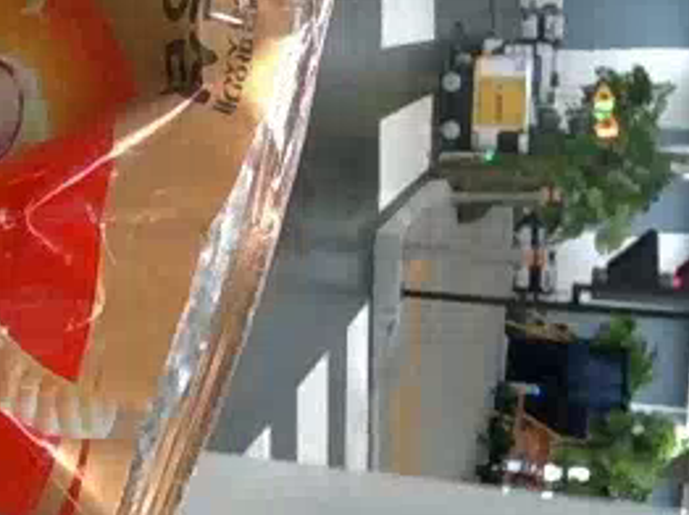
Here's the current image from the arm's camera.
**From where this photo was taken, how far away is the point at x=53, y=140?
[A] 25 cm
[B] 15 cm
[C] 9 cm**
B

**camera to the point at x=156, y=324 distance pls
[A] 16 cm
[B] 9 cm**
A

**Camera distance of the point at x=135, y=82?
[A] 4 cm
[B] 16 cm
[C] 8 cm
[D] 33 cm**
B

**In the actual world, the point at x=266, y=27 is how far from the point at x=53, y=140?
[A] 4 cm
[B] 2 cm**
A

